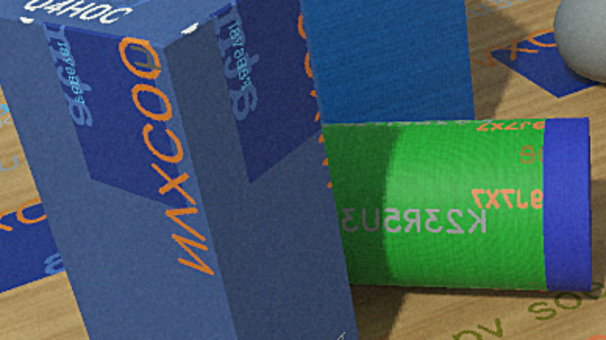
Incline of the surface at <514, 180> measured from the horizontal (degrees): 41
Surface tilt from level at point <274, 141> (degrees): 90
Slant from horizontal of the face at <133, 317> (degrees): 90
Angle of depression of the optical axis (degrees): 31
